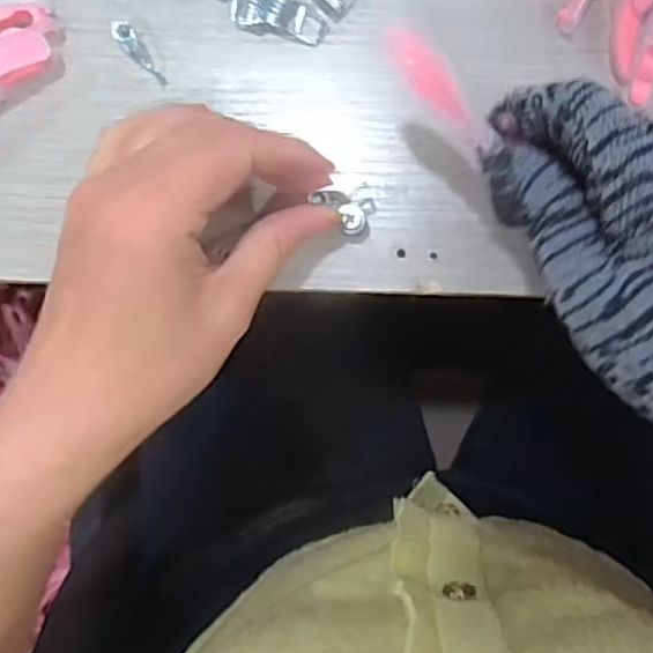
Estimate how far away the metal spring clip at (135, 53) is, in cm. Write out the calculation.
Edges: (115, 20), (164, 86)
Physical size ≈ 3.3 cm
Size in pixels = √((164 - 115)² + (86 - 20)²) = 82 px
Focal length ≈ 710 px
Distance from the camera = focal length · physical size / size in pixels = 710 · 3.3 / 82 = 28.6 cm
